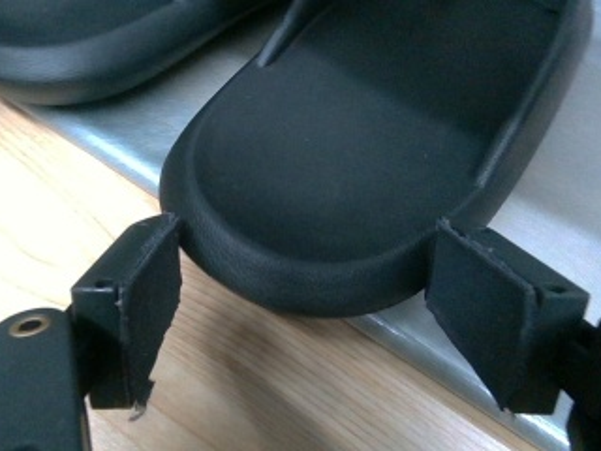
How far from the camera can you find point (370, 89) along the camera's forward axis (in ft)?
0.507

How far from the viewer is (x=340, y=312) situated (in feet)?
0.301

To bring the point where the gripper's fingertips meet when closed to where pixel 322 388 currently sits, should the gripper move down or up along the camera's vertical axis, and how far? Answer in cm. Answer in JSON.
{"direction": "down", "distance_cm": 3.9}

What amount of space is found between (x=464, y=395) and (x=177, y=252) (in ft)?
0.293

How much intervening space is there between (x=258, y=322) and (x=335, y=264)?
0.141 ft

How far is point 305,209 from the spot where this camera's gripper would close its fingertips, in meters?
0.012

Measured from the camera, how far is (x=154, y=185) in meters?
0.138

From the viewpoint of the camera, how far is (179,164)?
114mm

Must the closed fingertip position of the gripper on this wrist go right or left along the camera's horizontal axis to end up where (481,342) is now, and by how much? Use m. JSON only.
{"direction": "right", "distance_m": 0.035}

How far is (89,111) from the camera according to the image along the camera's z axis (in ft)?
0.501

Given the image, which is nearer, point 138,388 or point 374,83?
point 138,388

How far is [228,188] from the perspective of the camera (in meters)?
0.109

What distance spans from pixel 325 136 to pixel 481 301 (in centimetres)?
7.6

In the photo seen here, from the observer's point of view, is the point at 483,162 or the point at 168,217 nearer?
the point at 168,217

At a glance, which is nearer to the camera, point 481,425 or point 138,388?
point 138,388

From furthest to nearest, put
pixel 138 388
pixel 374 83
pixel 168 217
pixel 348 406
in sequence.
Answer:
pixel 374 83, pixel 348 406, pixel 168 217, pixel 138 388

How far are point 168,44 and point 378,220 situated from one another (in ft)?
0.329

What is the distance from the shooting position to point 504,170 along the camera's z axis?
114mm

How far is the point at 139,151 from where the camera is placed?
0.146 m

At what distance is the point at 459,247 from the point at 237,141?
0.241 ft

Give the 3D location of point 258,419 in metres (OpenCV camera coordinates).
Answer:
(-0.012, 0.052, 0.109)

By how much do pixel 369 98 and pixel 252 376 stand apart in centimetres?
10.3

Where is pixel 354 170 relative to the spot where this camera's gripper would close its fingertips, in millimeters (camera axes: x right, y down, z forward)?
(17, -23, 11)

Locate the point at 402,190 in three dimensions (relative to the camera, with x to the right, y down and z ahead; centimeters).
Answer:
(2.8, -1.0, 11.6)

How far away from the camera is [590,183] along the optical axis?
0.563ft

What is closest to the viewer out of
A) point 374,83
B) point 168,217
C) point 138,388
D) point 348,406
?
point 138,388

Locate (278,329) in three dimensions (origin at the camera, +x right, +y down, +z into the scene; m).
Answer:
(-0.007, 0.031, 0.123)
